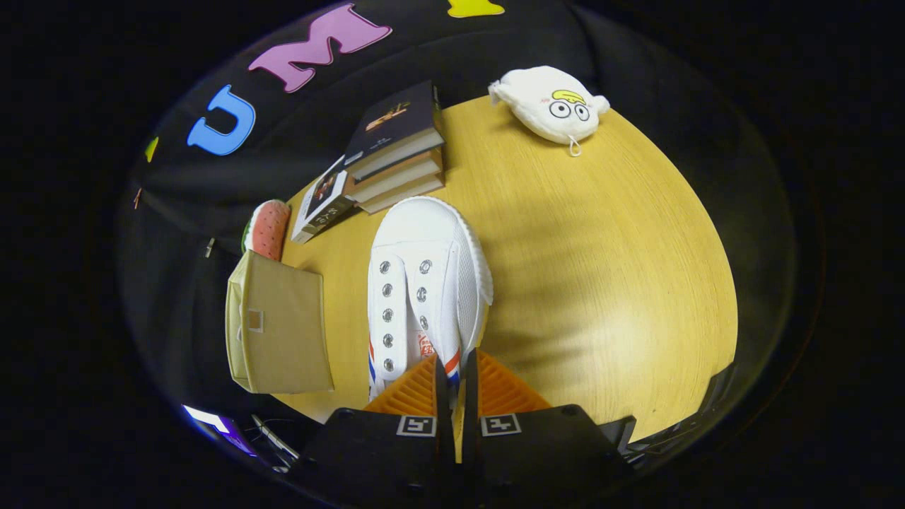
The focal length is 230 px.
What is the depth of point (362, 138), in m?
0.323
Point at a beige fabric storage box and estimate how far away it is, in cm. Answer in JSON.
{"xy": [280, 325], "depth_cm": 28.7}
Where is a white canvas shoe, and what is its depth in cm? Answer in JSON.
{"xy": [424, 282], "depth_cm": 13.8}
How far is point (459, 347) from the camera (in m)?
0.125
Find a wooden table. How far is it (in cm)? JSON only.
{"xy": [602, 282], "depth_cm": 22.6}
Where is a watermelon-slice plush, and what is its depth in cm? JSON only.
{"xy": [266, 227], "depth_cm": 52.1}
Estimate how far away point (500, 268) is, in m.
0.286
